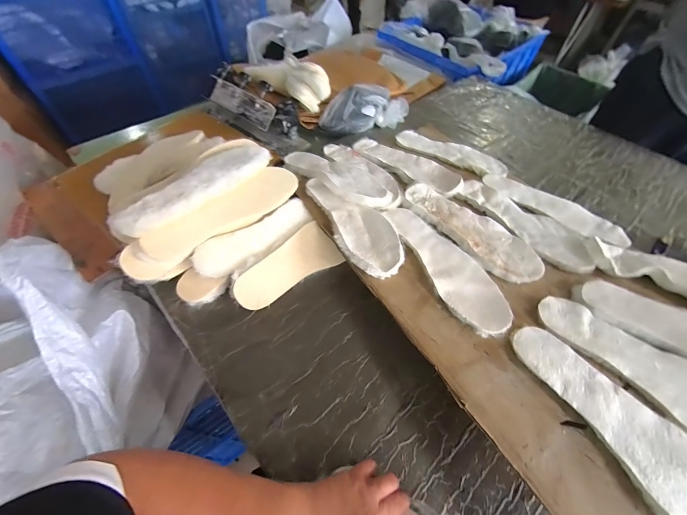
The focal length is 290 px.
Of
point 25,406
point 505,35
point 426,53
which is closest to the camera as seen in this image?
point 25,406

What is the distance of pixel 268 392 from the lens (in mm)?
421

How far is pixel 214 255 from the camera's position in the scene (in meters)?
0.479

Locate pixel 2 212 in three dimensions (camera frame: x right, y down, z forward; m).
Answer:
(-0.719, -0.096, 0.611)

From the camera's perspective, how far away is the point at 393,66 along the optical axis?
108.7 cm

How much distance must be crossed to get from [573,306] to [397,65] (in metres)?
1.048

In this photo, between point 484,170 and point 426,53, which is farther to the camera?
point 426,53

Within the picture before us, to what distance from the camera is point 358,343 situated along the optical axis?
1.551 feet

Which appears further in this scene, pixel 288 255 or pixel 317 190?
pixel 317 190

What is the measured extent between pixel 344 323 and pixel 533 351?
271mm

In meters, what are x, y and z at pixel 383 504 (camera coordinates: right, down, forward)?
(0.042, 0.259, 0.304)

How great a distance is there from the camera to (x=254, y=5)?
6.948ft

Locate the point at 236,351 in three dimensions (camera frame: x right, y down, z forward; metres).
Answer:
(-0.167, 0.147, 0.452)

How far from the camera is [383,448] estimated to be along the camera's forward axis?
0.389m

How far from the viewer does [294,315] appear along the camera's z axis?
19.24 inches

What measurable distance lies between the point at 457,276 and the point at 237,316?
1.189 feet

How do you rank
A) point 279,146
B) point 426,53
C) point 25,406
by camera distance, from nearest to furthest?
1. point 25,406
2. point 279,146
3. point 426,53

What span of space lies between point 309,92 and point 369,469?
0.741 meters

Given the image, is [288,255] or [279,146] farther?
[279,146]

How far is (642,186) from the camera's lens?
2.400 ft

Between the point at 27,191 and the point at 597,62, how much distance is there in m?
3.062

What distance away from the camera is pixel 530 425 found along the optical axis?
331 millimetres

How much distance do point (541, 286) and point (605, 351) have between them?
11.5cm
